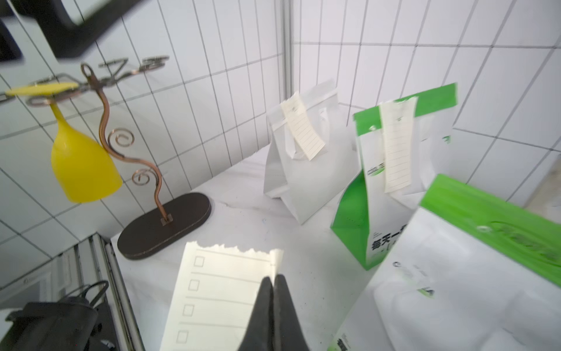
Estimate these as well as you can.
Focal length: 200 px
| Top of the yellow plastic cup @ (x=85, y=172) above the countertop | 25.8 cm. |
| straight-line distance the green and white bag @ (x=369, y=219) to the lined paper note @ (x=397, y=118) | 15.5 cm. |
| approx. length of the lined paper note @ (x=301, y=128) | 12.7 cm. |
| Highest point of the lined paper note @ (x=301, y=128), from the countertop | 23.2 cm. |
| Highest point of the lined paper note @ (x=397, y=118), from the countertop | 25.4 cm. |
